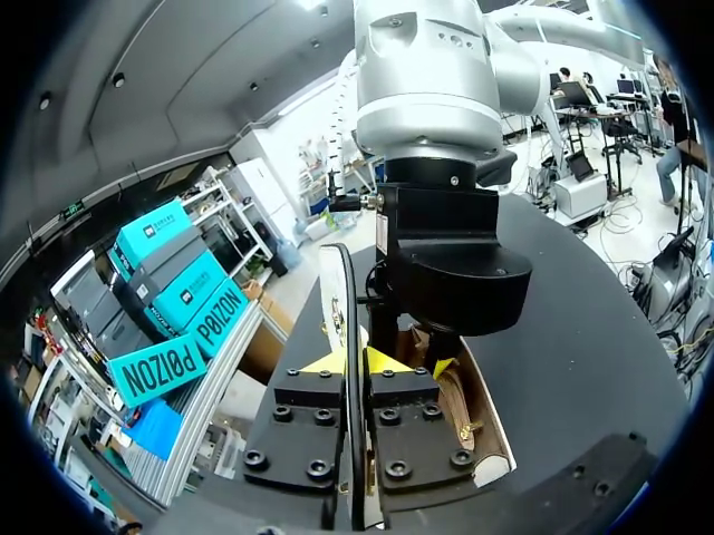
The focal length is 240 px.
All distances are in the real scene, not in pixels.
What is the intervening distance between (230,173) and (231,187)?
0.938ft

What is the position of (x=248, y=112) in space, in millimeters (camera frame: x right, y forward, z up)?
(-2504, 4196, 3550)

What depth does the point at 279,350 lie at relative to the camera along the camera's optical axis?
1108mm

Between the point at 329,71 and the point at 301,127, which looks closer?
the point at 329,71

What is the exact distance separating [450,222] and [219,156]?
6056mm

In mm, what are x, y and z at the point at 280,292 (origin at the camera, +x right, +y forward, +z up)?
(-1138, 3404, -408)

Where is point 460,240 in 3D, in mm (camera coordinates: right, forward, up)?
(61, 129, 15)

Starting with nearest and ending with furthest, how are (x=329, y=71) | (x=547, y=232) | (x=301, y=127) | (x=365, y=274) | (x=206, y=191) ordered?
1. (x=547, y=232)
2. (x=365, y=274)
3. (x=206, y=191)
4. (x=329, y=71)
5. (x=301, y=127)

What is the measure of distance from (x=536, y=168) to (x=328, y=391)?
244.5 centimetres

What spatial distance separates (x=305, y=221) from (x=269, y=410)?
188.37 inches

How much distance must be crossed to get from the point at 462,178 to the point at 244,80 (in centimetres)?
520.4

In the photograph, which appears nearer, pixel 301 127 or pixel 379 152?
pixel 379 152

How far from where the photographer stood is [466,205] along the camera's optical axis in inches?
4.92

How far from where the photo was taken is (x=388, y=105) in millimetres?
108

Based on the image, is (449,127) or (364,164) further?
(364,164)

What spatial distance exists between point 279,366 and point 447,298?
50.7 centimetres

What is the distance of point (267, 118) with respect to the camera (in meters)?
4.486

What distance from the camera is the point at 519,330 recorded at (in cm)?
27.6

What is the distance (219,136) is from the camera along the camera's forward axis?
4057 mm

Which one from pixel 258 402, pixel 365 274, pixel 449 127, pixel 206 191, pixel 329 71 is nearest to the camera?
pixel 449 127

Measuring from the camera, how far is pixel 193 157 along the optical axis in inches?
143.50

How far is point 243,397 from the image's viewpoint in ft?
3.281

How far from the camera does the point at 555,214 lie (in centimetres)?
134.6
